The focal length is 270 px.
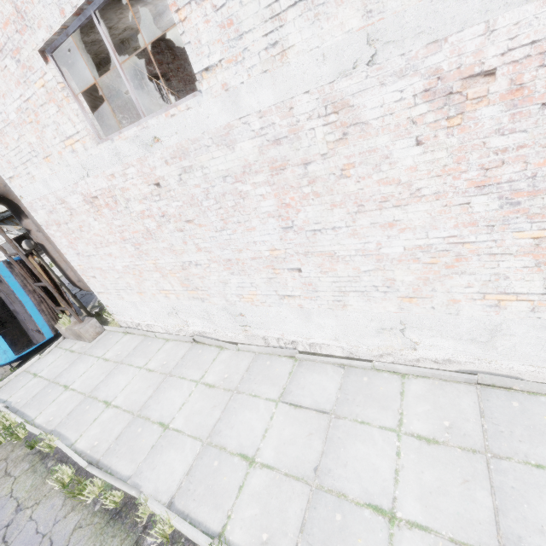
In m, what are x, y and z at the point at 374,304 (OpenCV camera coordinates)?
(1.60, 0.50, 4.30)

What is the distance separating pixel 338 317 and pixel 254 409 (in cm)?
226

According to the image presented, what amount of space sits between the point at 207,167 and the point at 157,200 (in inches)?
56.0

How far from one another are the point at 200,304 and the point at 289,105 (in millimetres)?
4584

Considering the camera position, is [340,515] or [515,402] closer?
[340,515]

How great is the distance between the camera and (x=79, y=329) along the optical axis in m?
8.64

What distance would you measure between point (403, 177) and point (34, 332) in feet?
38.4

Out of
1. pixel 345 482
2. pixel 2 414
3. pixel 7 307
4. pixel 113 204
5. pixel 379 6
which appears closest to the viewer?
pixel 379 6

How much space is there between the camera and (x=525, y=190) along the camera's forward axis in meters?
2.72

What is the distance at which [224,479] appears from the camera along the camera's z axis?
4.13 m

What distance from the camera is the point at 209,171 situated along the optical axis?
4121mm

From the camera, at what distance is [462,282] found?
3518 millimetres

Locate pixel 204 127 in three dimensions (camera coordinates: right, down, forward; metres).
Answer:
(-0.94, -2.00, 3.75)

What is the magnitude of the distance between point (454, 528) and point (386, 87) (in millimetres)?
4707

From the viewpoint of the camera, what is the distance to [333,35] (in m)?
2.64

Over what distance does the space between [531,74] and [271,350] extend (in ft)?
17.6

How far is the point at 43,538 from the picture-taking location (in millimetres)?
4250

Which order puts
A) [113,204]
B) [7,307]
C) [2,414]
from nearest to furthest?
[113,204] < [2,414] < [7,307]

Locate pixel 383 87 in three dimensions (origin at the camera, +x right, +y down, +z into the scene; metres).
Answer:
(1.10, -1.84, 2.71)

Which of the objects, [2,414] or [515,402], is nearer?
[515,402]

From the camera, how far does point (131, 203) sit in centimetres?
529

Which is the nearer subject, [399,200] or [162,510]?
[399,200]

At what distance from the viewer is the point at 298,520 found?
3449mm
